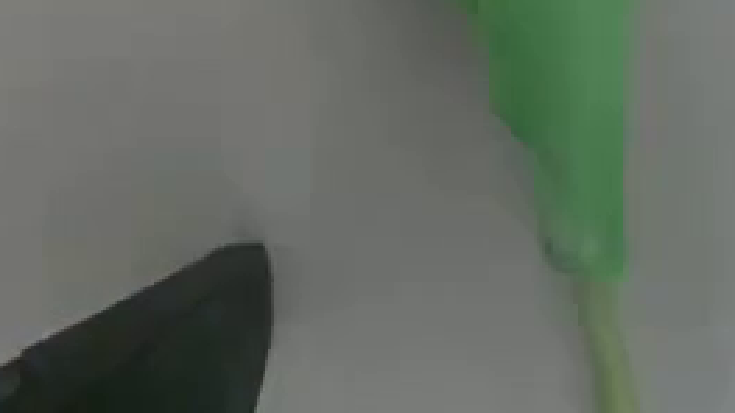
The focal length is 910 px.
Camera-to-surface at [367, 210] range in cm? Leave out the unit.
10.0
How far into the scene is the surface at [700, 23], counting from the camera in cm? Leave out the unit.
9.4
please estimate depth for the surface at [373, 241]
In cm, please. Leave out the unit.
10.2
